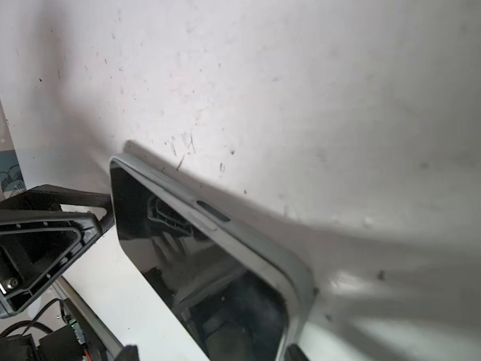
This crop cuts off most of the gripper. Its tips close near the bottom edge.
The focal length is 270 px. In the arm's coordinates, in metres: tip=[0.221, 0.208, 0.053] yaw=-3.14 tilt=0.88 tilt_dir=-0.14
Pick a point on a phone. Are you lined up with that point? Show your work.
Phone: pixel (230, 282)
Where the gripper would land if it went straight down: (248, 327)
Offset right in the image: about -0.010 m
Offset up in the image: about 0.015 m
Image right, in the arm's axes = (cos(yaw), sin(yaw)) = (cos(-3.14), sin(-3.14)) = (-1.000, -0.002)
Image up, in the arm's axes = (-sin(yaw), cos(yaw)) = (0.002, -1.000)
Move = offset right * image right + offset up * image up = -0.010 * (-1.000, -0.002) + 0.015 * (0.002, -1.000) = (0.010, -0.015) m
Target = tip + move = (0.221, 0.208) + (0.010, -0.015) = (0.231, 0.193) m
Length of the move = sqrt(0.010^2 + (-0.015)^2) = 0.018 m
Lined up (within 0.02 m)? 0.018 < 0.02, so yes
